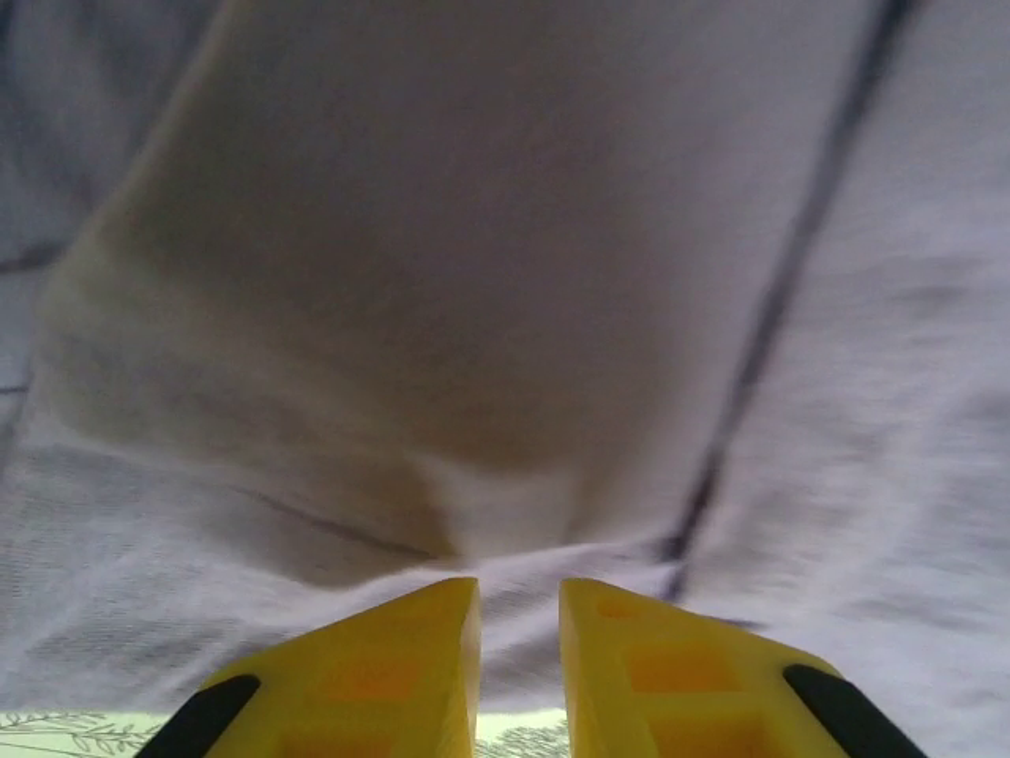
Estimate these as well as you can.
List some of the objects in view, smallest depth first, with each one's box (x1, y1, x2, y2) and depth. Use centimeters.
gray cloth: [0, 0, 218, 270], 5.8 cm
gray cloth: [0, 0, 1010, 758], 7.2 cm

